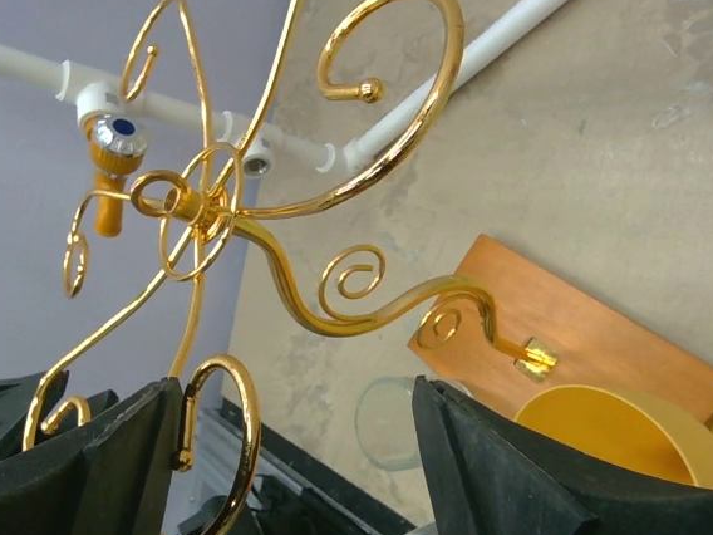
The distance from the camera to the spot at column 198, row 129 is 508 mm.
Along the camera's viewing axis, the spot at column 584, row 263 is 429 mm out.
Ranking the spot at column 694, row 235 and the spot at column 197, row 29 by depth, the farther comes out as the spot at column 197, row 29.
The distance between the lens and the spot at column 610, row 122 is 431 mm.
